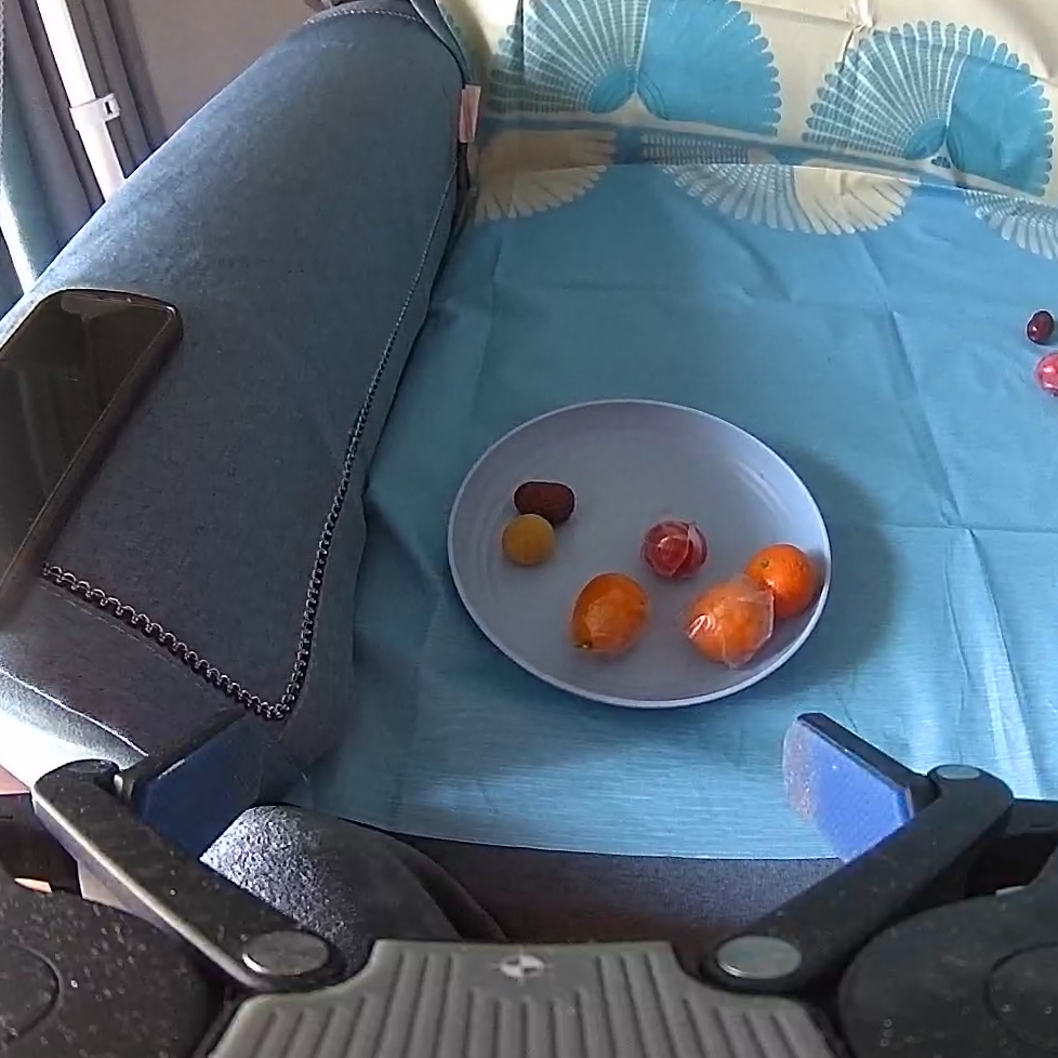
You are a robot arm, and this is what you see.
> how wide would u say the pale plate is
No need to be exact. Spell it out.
Twenty centimetres.
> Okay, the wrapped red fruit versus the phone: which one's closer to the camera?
The phone.
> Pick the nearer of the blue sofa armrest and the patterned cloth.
The blue sofa armrest.
